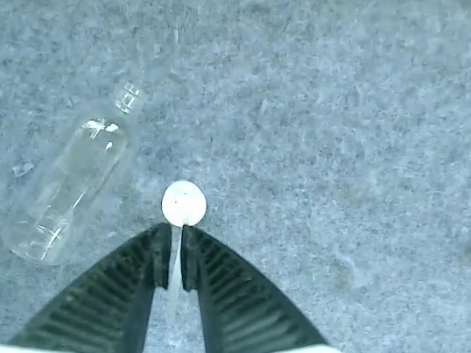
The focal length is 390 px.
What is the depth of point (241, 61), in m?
0.24
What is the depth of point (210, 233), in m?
0.25
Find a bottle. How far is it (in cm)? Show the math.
Position in the image: (45, 221)
Edges: (24, 258), (136, 87)
Apparent span = sqrt((136 - 24)**2 + (258 - 87)**2) = 204 px
Real span ~ 13.0 cm
Depth = focal length * real span / apparent span = 390 * 13.0 / 204 = 24.9 cm
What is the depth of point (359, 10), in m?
0.23
